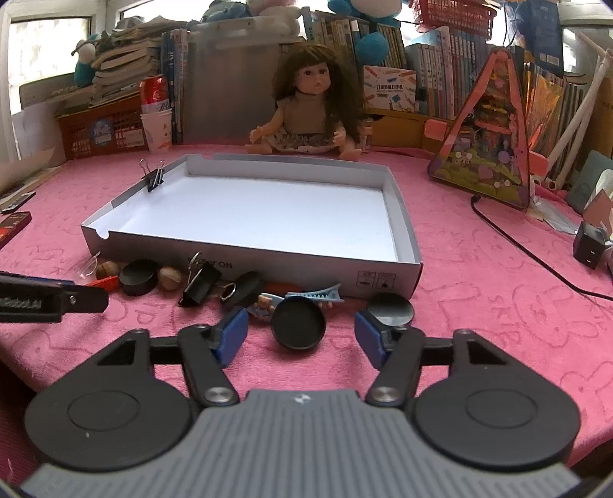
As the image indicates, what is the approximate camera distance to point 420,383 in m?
0.13

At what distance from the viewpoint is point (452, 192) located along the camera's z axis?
39.7 centimetres

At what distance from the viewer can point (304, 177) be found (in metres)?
0.39

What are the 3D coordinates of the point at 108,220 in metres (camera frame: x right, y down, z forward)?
(-0.205, -0.025, 0.252)

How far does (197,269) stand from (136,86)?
59.6 cm

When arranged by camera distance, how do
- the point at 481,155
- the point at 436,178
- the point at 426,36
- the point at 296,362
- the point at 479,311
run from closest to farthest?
the point at 296,362 → the point at 479,311 → the point at 481,155 → the point at 436,178 → the point at 426,36

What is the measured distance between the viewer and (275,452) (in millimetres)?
38

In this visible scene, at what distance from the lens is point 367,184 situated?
0.38 metres

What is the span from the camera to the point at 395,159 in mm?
529

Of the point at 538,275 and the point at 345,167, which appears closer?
the point at 538,275

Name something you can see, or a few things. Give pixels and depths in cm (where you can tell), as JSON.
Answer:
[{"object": "black cable", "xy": [509, 237]}, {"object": "blue hair clip", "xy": [313, 294], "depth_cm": 18.7}, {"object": "doll", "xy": [310, 111], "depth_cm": 50.3}, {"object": "shallow grey box", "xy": [214, 250], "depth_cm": 19.9}, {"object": "black round lid", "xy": [299, 324], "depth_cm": 17.1}, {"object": "black binder clip", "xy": [154, 177], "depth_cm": 32.7}]

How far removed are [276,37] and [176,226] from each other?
0.50 m

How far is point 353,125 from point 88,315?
0.52 metres

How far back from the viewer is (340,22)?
0.51 metres

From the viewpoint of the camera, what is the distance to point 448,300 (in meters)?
0.20

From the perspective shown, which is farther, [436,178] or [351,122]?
[351,122]

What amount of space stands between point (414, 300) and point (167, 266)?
0.20 m

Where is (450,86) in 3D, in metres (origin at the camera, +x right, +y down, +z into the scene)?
(0.336, -0.357, 0.513)
